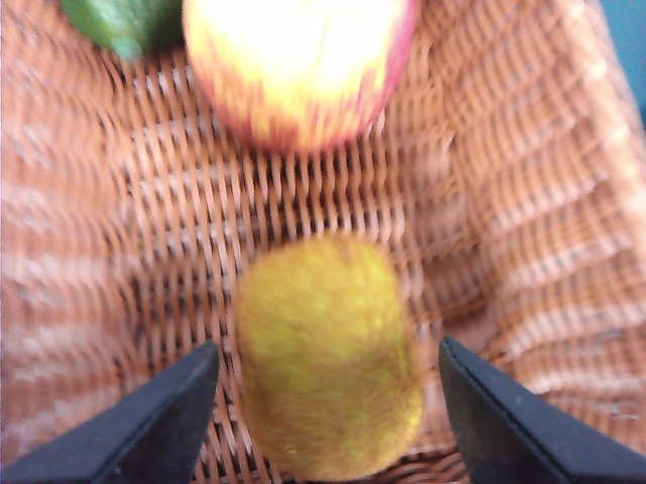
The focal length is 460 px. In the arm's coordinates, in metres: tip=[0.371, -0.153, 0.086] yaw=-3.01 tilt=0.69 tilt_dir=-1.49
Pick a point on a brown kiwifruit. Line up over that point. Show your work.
Brown kiwifruit: at (328, 353)
Where the gripper would land: (334, 352)
Offset right in the picture ≈ -0.002 m
Offset up in the picture ≈ -0.001 m
Picture right, in the arm's axes = (cos(yaw), sin(yaw)) = (cos(-3.01), sin(-3.01)) = (-0.991, -0.131)
Picture up, in the arm's axes = (-sin(yaw), cos(yaw)) = (0.131, -0.991)
Move = offset right · picture right + offset up · picture up = -0.002 · (-0.991, -0.131) + (-0.001) · (0.131, -0.991) = (0.002, 0.001) m
Target = tip + move = (0.371, -0.153) + (0.002, 0.001) = (0.373, -0.152) m
Length of the move = √(0.002² + 0.001²) = 0.002 m
Lined up before moving (within 0.02 m)? 0.002 < 0.02, so yes
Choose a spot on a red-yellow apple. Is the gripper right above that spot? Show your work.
Red-yellow apple: at (298, 61)
Where the gripper would land: (334, 352)
Offset right in the picture ≈ -0.011 m
Offset up in the picture ≈ 0.072 m
Picture right, in the arm's axes = (cos(yaw), sin(yaw)) = (cos(-3.01), sin(-3.01)) = (-0.991, -0.131)
Picture up, in the arm's axes = (-sin(yaw), cos(yaw)) = (0.131, -0.991)
Move = offset right · picture right + offset up · picture up = -0.011 · (-0.991, -0.131) + 0.072 · (0.131, -0.991) = (0.020, -0.070) m
Target = tip + move = (0.371, -0.153) + (0.020, -0.070) = (0.391, -0.223) m
Length of the move = √(0.020² + (-0.070)²) = 0.073 m
Lined up (within 0.02 m)? 0.073 ≥ 0.02, so no
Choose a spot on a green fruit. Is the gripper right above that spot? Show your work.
Green fruit: at (132, 24)
Where the gripper would land: (334, 352)
Offset right in the picture ≈ -0.067 m
Offset up in the picture ≈ 0.106 m
Picture right, in the arm's axes = (cos(yaw), sin(yaw)) = (cos(-3.01), sin(-3.01)) = (-0.991, -0.131)
Picture up, in the arm's axes = (-sin(yaw), cos(yaw)) = (0.131, -0.991)
Move = offset right · picture right + offset up · picture up = -0.067 · (-0.991, -0.131) + 0.106 · (0.131, -0.991) = (0.080, -0.096) m
Target = tip + move = (0.371, -0.153) + (0.080, -0.096) = (0.451, -0.249) m
Length of the move = √(0.080² + (-0.096)²) = 0.125 m
Lined up (within 0.02 m)? 0.125 ≥ 0.02, so no
